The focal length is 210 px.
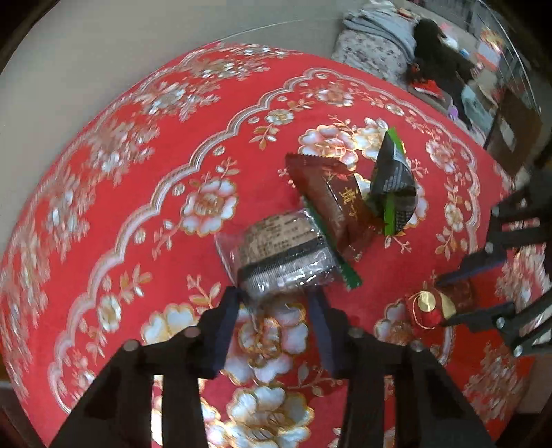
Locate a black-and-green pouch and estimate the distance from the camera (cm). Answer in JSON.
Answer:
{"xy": [393, 186], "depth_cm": 11.2}

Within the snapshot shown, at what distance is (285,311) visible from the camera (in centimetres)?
12.4

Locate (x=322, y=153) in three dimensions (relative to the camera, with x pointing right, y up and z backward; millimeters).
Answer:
(43, 73, -170)

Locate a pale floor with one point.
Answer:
[104,52]

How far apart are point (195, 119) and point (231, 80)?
0.097 meters

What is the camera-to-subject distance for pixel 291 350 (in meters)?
0.114

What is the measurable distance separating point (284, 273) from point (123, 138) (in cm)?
25.6

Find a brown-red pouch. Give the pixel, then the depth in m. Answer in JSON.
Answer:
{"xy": [331, 196], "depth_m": 0.120}

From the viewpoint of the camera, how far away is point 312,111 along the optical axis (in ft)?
0.638

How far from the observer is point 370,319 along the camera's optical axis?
119 millimetres

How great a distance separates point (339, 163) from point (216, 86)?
21.6 centimetres

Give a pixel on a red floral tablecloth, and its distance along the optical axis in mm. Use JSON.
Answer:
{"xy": [145, 193], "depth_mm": 160}

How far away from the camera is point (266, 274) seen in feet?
0.358

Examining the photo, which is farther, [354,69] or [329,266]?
[354,69]

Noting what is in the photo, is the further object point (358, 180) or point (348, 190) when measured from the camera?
point (358, 180)

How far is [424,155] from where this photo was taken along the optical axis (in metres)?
0.173

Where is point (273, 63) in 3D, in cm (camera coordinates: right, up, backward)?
(0.2, 27.4, -25.0)

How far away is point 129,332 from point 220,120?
0.211 m

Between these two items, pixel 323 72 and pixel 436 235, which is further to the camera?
pixel 323 72

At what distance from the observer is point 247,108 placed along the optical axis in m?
0.198

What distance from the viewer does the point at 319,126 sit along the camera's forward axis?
0.184 m
